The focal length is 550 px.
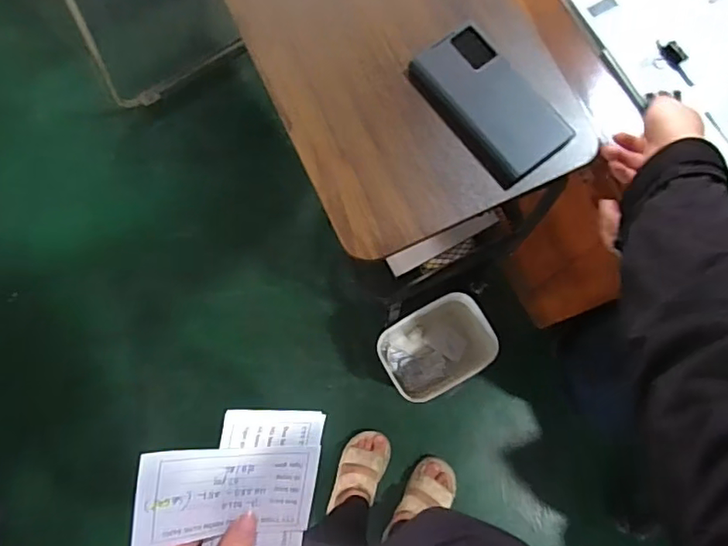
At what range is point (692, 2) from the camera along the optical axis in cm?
59.4

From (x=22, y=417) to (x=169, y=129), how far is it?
74.9cm

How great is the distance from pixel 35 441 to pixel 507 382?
111.3cm

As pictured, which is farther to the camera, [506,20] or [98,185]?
[98,185]

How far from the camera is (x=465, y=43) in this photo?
0.580m

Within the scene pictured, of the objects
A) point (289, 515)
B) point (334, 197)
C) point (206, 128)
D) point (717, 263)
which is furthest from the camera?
point (206, 128)

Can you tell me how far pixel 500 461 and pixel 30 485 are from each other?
1.043 metres

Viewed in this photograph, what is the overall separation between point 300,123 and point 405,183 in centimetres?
12.5

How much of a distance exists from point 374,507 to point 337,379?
287 millimetres

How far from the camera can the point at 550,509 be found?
1.188 m

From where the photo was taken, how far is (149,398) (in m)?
1.307

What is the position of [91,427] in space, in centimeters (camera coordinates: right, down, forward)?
(-63.5, 36.4, 128.3)

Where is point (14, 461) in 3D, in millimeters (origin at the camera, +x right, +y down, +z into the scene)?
(-780, 426, 1230)

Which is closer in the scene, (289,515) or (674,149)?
(289,515)

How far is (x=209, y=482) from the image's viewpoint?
12.63 inches

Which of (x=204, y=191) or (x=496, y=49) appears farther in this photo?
(x=204, y=191)

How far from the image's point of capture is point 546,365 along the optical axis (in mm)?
1268

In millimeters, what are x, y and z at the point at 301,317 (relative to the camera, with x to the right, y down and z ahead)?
(-133, 99, 1190)

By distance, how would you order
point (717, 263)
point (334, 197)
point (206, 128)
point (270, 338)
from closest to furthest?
point (717, 263)
point (334, 197)
point (270, 338)
point (206, 128)

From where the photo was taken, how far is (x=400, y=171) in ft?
1.880

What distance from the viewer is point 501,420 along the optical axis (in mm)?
1201

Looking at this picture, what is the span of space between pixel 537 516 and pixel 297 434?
103.2cm

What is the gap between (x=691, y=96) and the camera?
1.879 ft
